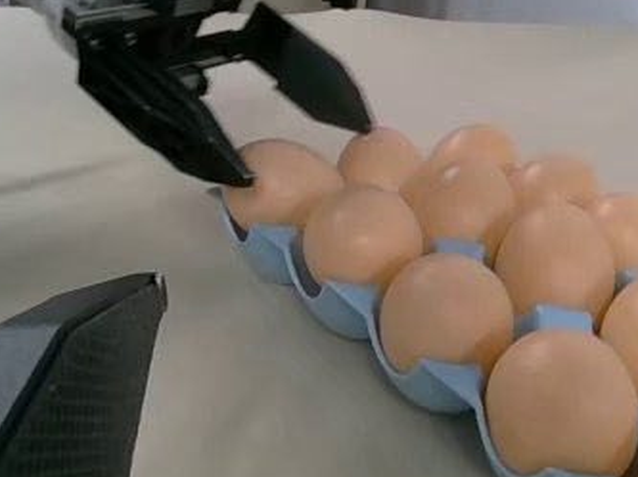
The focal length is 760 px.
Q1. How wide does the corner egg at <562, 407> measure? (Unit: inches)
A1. 1.5 inches

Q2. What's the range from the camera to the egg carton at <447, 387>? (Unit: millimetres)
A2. 212 millimetres

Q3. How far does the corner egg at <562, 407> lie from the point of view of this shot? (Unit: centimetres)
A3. 18.7 centimetres

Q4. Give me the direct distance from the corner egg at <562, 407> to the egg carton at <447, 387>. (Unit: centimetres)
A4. 3.6 centimetres

